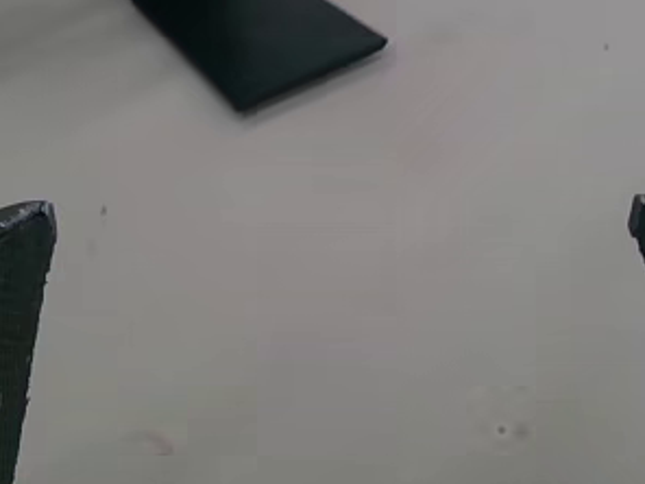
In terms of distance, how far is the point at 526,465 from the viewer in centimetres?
15.8

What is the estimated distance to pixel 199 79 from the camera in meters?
0.268

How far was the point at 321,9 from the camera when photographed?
0.283 meters

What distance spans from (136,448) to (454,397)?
0.209 ft

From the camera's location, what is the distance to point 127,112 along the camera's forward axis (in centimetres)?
25.8

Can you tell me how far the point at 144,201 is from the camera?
0.230 m

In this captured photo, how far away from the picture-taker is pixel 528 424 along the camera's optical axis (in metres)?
0.166

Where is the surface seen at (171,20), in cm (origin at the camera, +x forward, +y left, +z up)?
(28.7, 5.1, 7.5)

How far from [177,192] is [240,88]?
0.143 feet

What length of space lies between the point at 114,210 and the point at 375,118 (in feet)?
0.255

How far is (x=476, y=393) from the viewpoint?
17.6cm

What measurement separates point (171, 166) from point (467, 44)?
100mm

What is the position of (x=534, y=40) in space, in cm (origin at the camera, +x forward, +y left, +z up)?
(26.6, -6.6, 6.2)

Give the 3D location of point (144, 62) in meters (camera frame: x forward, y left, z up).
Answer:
(0.277, 0.058, 0.059)

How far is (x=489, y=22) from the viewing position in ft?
0.903

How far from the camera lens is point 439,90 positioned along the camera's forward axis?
0.253 metres
